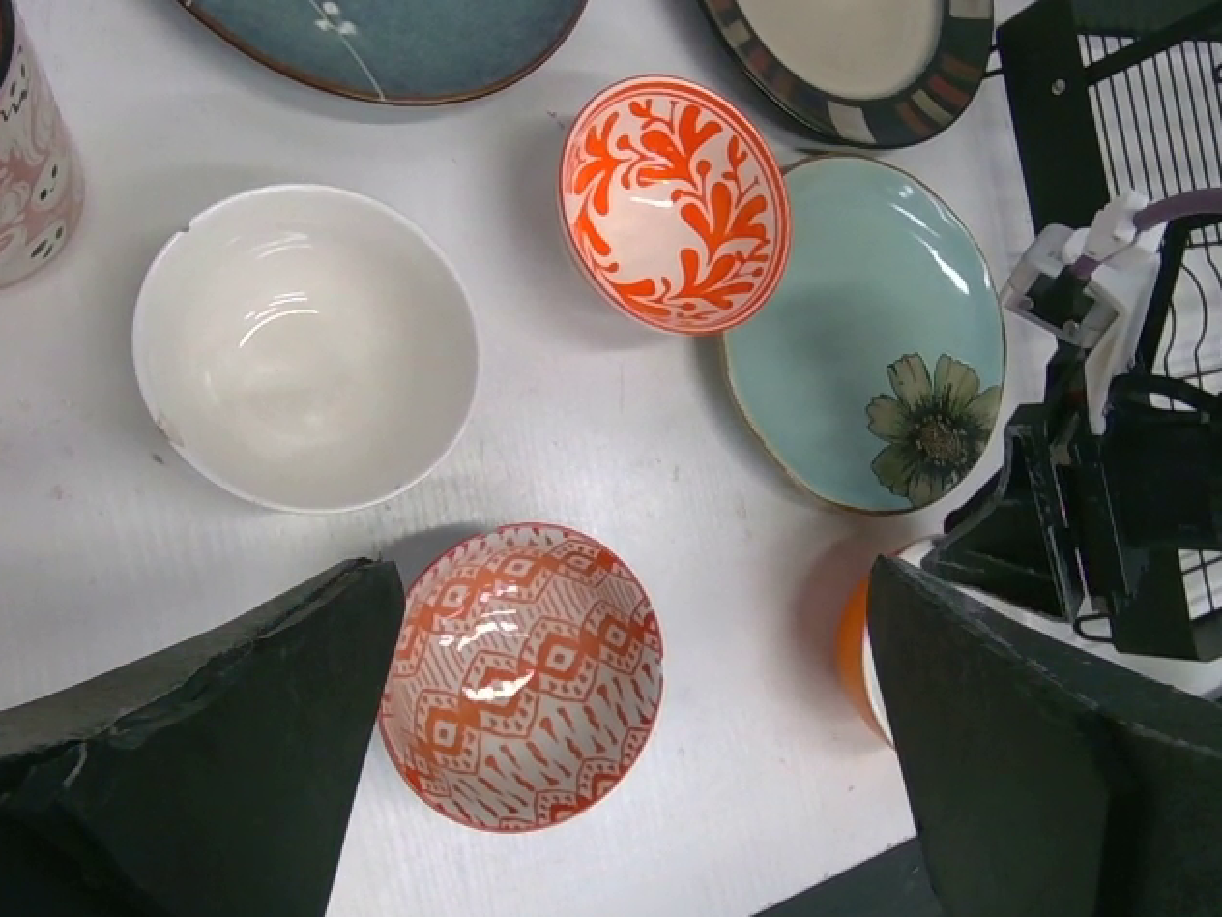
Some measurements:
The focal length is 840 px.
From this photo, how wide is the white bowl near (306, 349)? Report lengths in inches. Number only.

4.5

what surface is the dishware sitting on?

It's sitting on a white tabletop with some scuffs and small marks.

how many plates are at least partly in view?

three

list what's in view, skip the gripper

bowls, plates, a pink patterned cup, an orange dish with a white inside, a black wire rack

